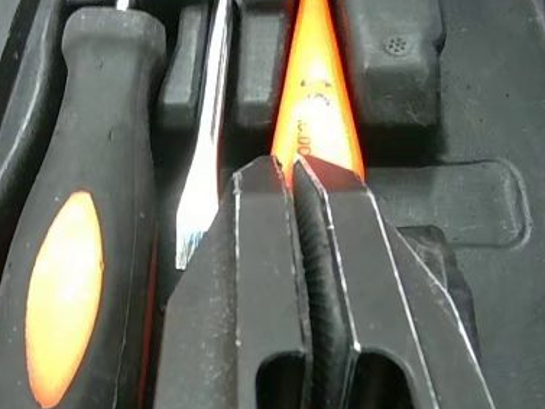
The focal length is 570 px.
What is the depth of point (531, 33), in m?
0.131
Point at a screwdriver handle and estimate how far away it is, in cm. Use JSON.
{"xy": [71, 321], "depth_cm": 7.9}
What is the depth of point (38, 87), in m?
0.110
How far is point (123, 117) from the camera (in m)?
0.101
